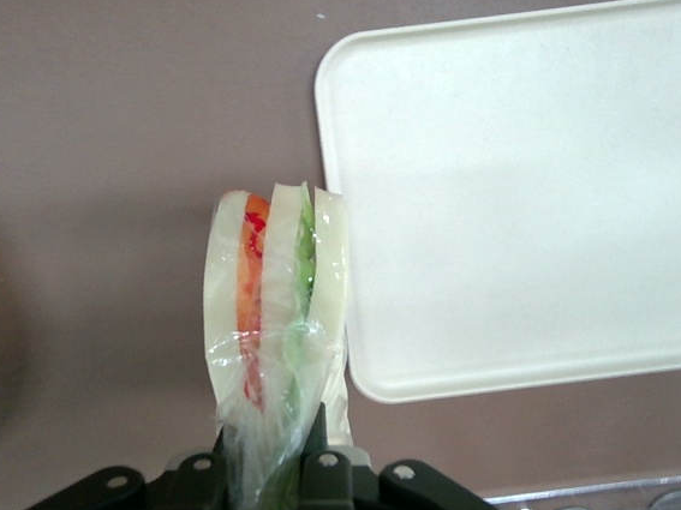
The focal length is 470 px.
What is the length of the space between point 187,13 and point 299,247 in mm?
210

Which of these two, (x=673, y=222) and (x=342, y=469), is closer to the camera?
(x=342, y=469)

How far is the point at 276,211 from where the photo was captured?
0.595 feet

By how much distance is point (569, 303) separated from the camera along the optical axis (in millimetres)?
359

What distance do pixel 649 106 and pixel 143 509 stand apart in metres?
0.370

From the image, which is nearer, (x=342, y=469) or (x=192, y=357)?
(x=342, y=469)

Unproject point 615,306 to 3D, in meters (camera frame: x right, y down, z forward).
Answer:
(0.216, 0.041, 0.361)

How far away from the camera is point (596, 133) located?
1.061ft

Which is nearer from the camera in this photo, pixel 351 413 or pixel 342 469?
pixel 342 469

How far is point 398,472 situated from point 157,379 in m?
0.307

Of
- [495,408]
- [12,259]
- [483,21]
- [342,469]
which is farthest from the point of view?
[495,408]

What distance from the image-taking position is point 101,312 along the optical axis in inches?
13.78

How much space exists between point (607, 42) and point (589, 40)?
12 mm

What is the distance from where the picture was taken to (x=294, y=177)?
0.326m

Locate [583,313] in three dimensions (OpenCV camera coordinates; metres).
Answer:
(0.190, 0.046, 0.362)

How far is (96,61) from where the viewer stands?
301 mm

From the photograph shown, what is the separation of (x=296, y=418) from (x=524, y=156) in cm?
26.7

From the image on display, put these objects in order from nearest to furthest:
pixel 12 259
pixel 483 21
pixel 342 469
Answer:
pixel 342 469, pixel 483 21, pixel 12 259

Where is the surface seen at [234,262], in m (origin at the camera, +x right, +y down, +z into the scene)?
(-0.037, 0.003, 0.161)

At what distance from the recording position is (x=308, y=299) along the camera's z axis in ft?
0.518

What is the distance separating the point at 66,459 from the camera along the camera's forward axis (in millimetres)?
386

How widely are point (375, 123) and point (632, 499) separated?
408 millimetres

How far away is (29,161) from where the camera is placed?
31.7 centimetres
